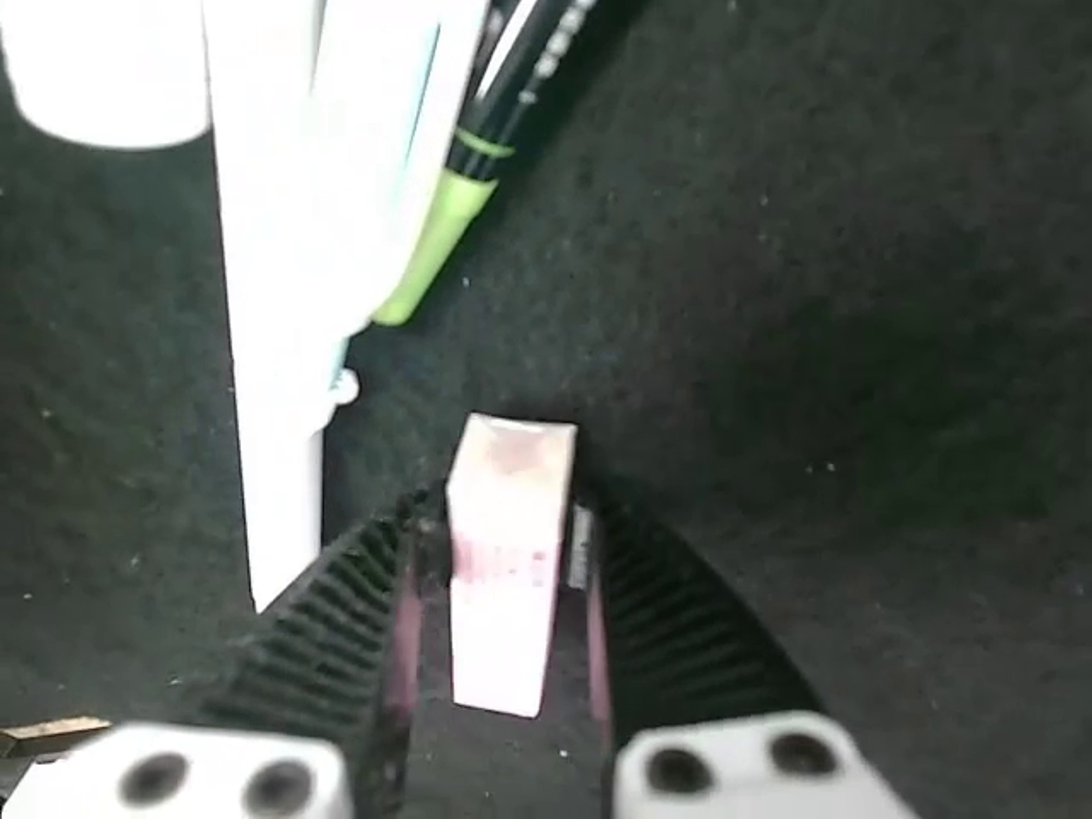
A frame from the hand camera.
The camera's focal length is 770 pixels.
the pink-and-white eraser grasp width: 0.7 in.
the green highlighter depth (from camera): 3.9 in.
